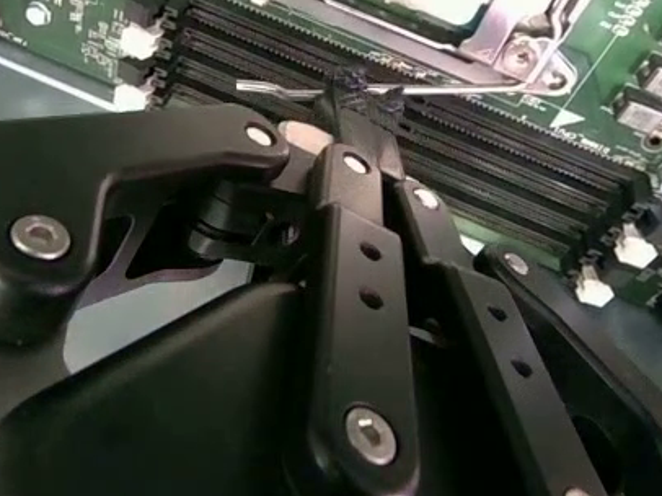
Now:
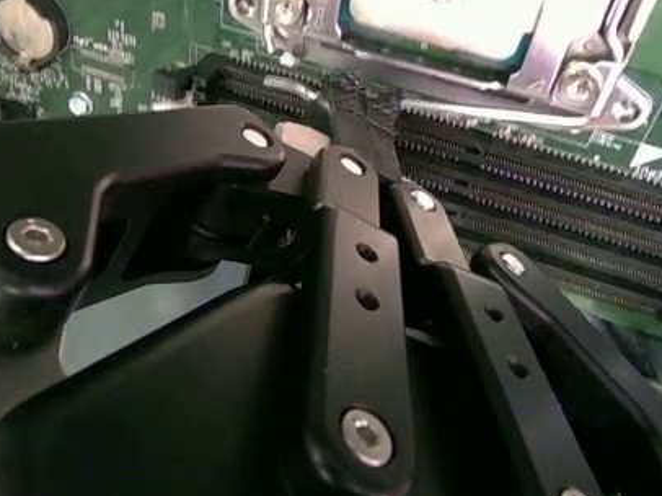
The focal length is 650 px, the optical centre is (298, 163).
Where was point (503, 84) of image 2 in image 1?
[455, 46]
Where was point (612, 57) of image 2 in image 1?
[551, 34]
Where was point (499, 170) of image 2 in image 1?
[439, 119]
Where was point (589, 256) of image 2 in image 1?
[504, 199]
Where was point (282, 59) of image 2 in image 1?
out of view
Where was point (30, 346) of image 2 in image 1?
on the gripper
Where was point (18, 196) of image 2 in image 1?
on the gripper
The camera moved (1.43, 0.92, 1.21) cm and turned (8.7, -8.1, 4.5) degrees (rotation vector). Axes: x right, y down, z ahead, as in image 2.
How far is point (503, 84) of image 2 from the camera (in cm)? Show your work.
In image 1: (455, 46)
Lens distortion: small
Without the rotation = (455, 46) rotated by (-8.7, 8.1, -4.5) degrees = (546, 127)
Disparity in x = 546 − 503 = 43 px
Pixels from centre = 546 − 298 = 248 px
Depth = (focal length × move right − pixels from centre × move ahead) / disparity = (650 × 1.43 − 248 × 1.21) / 43 = (929.5 − 300.08) / 43 = 629.42 / 43 = 14.6 cm
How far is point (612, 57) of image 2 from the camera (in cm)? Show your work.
In image 1: (551, 34)
Lens distortion: small
Without the rotation = (551, 34) rotated by (-8.7, 8.1, -4.5) degrees = (649, 105)
Disparity in y = 105 − 57 = 48 px
Pixels from centre = 105 − 163 = -58 px
Depth = (focal length × move down − pixels from centre × move ahead) / disparity = (650 × 0.92 − (-58) × 1.21) / 48 = (598 − (-70.18)) / 48 = 668.18 / 48 = 13.9 cm
